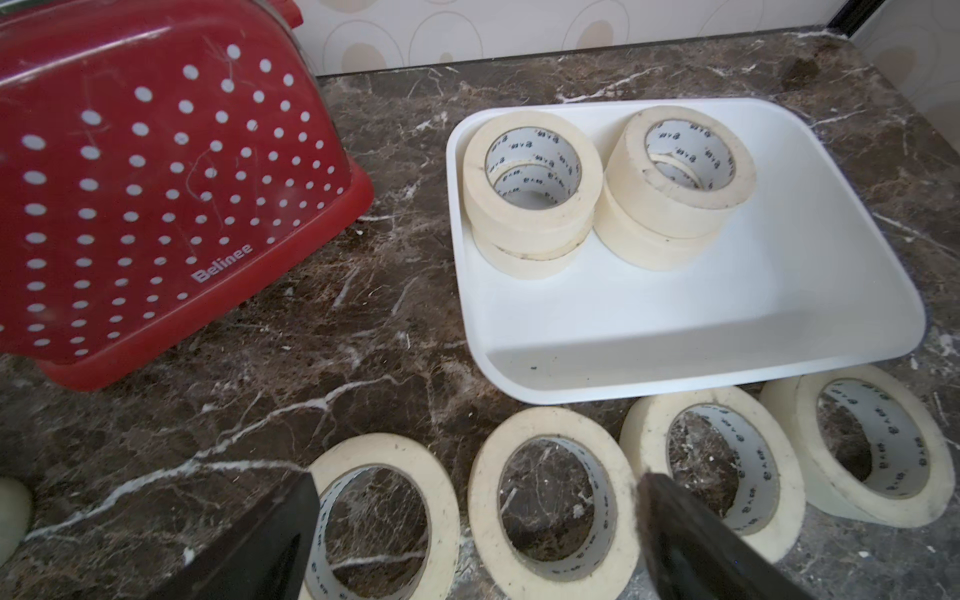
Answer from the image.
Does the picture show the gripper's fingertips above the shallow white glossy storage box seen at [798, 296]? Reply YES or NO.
NO
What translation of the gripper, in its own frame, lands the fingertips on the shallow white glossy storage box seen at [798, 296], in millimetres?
right by 315 mm; down by 58 mm; forward by 232 mm
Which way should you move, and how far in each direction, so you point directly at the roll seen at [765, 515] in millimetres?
right by 199 mm; down by 141 mm
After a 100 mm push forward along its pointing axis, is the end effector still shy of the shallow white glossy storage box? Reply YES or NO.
YES
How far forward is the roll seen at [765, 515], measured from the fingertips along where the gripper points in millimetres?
approximately 81 mm
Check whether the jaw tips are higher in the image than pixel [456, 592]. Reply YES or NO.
YES
